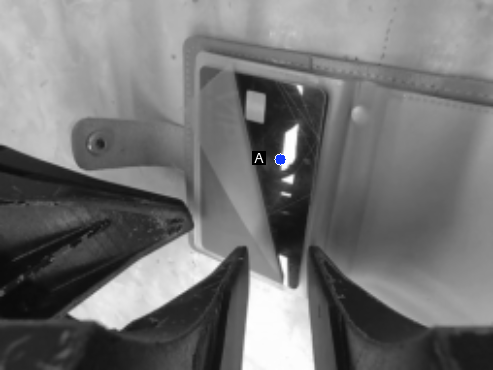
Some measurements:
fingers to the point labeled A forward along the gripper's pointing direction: 20 mm
